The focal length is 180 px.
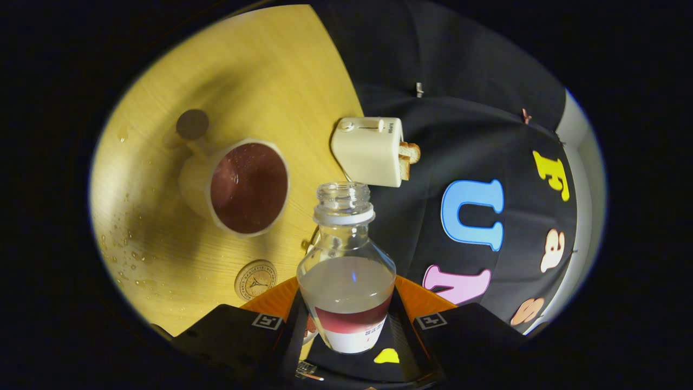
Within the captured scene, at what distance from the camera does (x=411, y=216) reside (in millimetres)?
639

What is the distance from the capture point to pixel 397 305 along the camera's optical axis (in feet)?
0.302

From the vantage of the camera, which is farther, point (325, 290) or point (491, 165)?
point (491, 165)

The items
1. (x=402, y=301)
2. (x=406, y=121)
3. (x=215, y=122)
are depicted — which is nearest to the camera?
(x=402, y=301)

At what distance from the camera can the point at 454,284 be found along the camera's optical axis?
497mm

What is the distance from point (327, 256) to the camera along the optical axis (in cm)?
9.8

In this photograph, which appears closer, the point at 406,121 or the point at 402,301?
the point at 402,301

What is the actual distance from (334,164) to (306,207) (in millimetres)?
169

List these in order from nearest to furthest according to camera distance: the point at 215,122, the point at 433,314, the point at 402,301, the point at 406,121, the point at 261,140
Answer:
the point at 433,314
the point at 402,301
the point at 215,122
the point at 261,140
the point at 406,121

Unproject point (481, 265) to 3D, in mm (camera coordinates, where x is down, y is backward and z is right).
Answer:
(270, -489, 488)

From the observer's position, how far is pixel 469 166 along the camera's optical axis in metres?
0.633

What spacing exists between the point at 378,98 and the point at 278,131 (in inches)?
32.93

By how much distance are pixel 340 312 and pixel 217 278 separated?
0.190 m

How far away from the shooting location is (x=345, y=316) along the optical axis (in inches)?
3.32

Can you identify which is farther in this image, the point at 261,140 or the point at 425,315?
the point at 261,140

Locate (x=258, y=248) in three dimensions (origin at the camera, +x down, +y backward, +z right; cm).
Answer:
(8.2, -23.8, -14.1)

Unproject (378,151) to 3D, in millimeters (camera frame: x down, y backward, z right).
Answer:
(-122, -358, 60)

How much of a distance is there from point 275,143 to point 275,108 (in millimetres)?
73

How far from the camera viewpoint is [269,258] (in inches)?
10.18

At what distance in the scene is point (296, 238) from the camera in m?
0.331

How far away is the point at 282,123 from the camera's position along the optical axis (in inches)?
10.43

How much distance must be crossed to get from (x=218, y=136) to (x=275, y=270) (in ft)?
0.844

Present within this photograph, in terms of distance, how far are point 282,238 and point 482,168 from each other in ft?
2.645
